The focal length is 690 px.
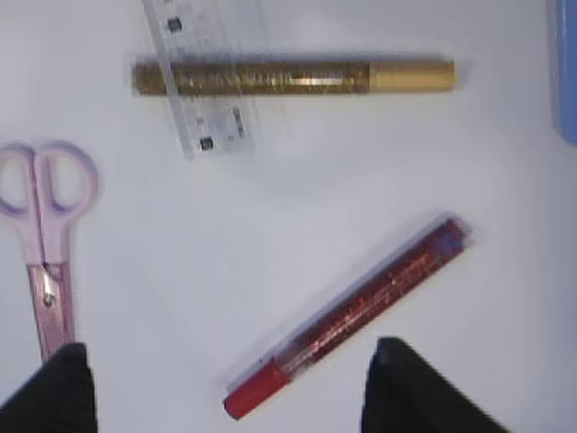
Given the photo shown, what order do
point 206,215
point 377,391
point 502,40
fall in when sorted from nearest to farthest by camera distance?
point 377,391 < point 502,40 < point 206,215

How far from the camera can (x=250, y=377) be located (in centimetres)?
31.5

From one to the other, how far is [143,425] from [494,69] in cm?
22.6

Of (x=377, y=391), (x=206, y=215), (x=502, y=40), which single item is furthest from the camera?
(x=206, y=215)

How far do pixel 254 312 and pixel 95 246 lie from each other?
0.08 meters

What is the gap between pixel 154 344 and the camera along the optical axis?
32.3 cm

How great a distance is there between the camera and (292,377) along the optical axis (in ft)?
1.01

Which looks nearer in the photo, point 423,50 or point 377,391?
point 377,391

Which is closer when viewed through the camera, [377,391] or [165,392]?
[377,391]

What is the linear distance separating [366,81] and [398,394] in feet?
0.64

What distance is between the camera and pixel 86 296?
0.32 metres

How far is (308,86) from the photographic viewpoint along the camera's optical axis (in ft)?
0.93

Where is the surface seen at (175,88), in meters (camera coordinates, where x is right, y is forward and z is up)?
(-0.048, 0.289, 0.054)

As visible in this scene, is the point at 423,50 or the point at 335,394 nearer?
the point at 423,50

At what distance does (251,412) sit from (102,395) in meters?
0.07

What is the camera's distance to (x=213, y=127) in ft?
0.97

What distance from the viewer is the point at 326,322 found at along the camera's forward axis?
11.93 inches

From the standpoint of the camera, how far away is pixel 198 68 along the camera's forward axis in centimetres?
28.8

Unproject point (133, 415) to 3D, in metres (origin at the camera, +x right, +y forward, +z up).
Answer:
(-0.075, 0.332, -0.097)

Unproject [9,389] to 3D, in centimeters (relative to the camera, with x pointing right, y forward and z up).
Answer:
(-13.9, 33.6, -8.6)

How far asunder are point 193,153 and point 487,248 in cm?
13.1

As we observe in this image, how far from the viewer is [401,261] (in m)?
0.29

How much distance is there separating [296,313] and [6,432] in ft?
0.76
